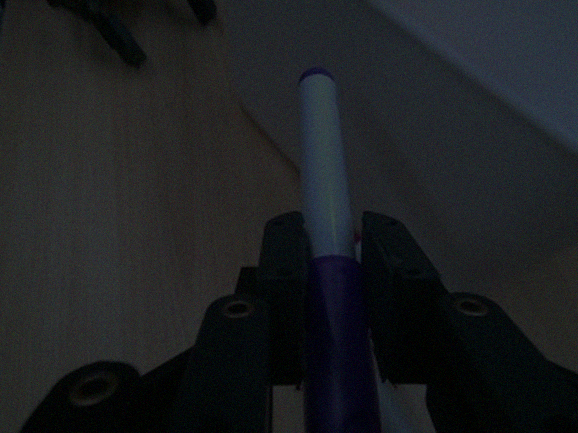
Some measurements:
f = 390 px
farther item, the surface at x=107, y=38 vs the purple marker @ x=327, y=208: the surface at x=107, y=38
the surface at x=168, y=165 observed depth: 0.279 metres
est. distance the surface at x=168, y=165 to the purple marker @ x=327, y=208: 0.187 metres
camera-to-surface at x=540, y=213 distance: 0.141 metres
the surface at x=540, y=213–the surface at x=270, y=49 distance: 0.164 metres
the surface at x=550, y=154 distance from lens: 0.123 metres
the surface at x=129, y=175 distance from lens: 0.270 metres
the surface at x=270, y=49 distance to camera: 0.225 metres
